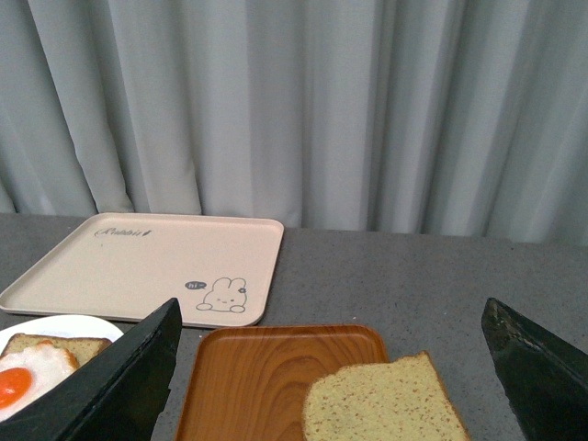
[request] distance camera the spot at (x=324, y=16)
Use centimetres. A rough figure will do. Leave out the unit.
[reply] 53
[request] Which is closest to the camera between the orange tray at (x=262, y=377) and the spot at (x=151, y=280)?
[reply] orange tray at (x=262, y=377)
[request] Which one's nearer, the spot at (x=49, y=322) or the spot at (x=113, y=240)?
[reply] spot at (x=49, y=322)
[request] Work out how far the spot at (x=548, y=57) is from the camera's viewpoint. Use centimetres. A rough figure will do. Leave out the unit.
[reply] 55
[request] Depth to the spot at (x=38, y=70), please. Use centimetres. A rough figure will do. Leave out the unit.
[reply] 58
